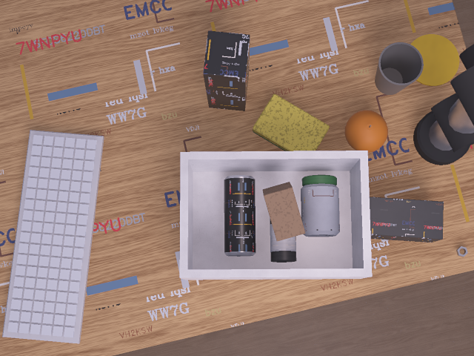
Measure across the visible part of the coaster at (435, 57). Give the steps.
Real span ~ 9.4 cm
Opposite edges: (432, 34), (440, 85)
Span in the image = sqrt((440 - 432)**2 + (85 - 34)**2) = 52 px
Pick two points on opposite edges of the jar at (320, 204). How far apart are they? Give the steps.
Real span ~ 10.2 cm
Opposite edges: (320, 175), (320, 236)
Span in the image = 236 - 175 = 61 px
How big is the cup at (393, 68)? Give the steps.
Real span ~ 8.9 cm
Opposite edges: (375, 81), (418, 51)
Span in the image = sqrt((418 - 375)**2 + (81 - 51)**2) = 52 px
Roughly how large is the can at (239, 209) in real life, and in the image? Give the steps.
Real span ~ 13.5 cm
Opposite edges: (239, 175), (239, 256)
Span in the image = 256 - 175 = 81 px
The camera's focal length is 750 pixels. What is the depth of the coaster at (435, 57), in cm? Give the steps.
Depth = focal length * real span / span in the image = 750 * 9.4 / 52 = 135.6 cm
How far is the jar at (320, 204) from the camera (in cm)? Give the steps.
Depth = focal length * real span / span in the image = 750 * 10.2 / 61 = 125.4 cm
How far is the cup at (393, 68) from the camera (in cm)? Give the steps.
Depth = focal length * real span / span in the image = 750 * 8.9 / 52 = 128.4 cm
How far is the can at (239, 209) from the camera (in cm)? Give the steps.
Depth = focal length * real span / span in the image = 750 * 13.5 / 81 = 125.0 cm
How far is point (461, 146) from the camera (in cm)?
115.5
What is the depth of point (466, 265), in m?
1.287
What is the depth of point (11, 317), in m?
1.261
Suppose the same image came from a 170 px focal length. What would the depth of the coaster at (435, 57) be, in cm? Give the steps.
Depth = focal length * real span / span in the image = 170 * 9.4 / 52 = 30.7 cm
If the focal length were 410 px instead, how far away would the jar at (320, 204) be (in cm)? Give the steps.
Depth = focal length * real span / span in the image = 410 * 10.2 / 61 = 68.6 cm
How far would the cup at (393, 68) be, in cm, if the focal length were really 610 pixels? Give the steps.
Depth = focal length * real span / span in the image = 610 * 8.9 / 52 = 104.4 cm
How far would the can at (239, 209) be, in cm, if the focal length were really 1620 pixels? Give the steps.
Depth = focal length * real span / span in the image = 1620 * 13.5 / 81 = 270.0 cm
